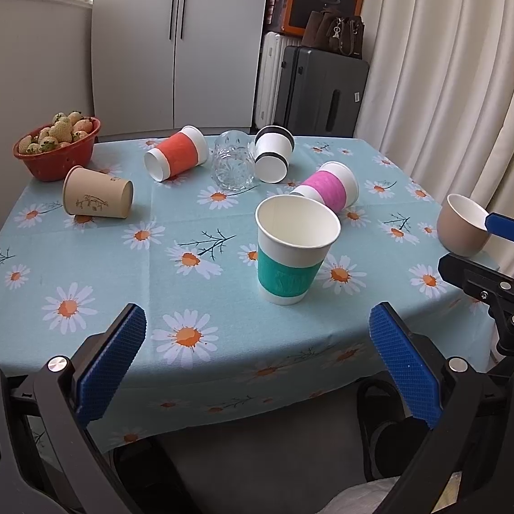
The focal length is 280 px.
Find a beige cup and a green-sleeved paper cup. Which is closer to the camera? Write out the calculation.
Beige cup: pixel (88, 192), depth ≈ 31.1 cm
Green-sleeved paper cup: pixel (297, 229), depth ≈ 27.8 cm
Compare the depths: 27.8 < 31.1
Closer: green-sleeved paper cup
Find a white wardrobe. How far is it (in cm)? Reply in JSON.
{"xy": [179, 4], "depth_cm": 113.5}
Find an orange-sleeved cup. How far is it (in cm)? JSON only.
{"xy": [181, 151], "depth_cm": 42.4}
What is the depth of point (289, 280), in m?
0.249
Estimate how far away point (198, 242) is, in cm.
33.8
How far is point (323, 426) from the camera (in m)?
0.514
